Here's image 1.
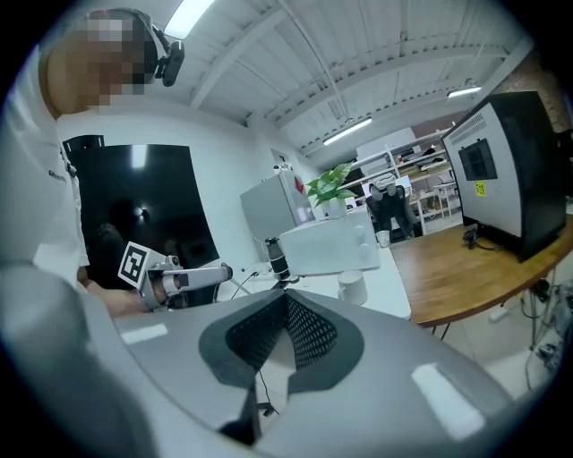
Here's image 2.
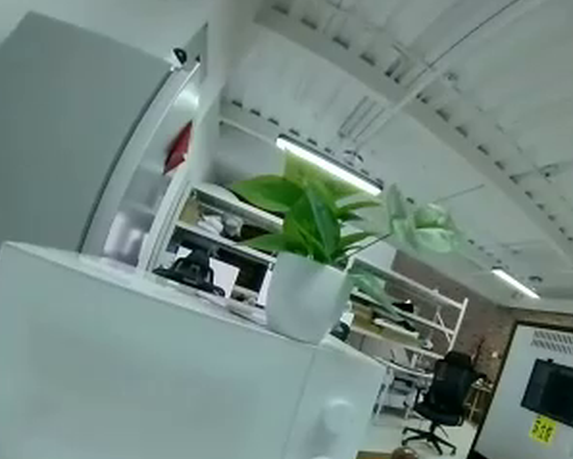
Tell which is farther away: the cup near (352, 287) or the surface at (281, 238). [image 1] The surface at (281, 238)
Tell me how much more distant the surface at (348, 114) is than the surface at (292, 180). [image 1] 3.5 feet
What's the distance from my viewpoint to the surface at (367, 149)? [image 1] 10.8 feet
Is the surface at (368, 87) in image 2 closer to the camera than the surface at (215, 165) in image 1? Nope
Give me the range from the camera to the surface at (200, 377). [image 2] 0.9 feet
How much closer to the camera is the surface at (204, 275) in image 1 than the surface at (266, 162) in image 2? 12.7 feet
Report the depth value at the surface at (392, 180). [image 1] 4.2 feet
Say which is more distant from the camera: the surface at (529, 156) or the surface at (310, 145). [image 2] The surface at (310, 145)
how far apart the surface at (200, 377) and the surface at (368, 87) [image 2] 7.7 feet
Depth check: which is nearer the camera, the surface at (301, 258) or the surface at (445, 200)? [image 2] The surface at (301, 258)
